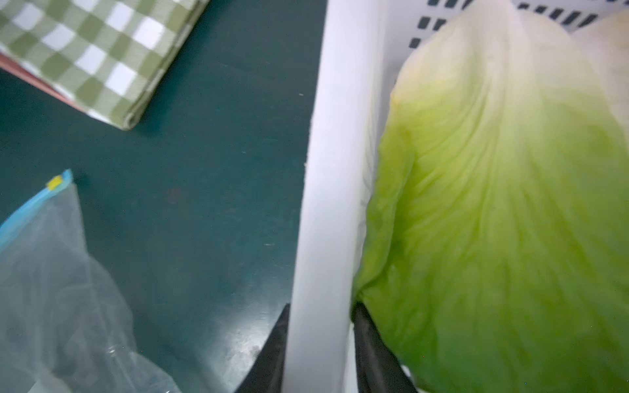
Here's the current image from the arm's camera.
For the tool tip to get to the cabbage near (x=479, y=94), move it 6.5 cm to the right, 8.0 cm up and 3.7 cm forward.
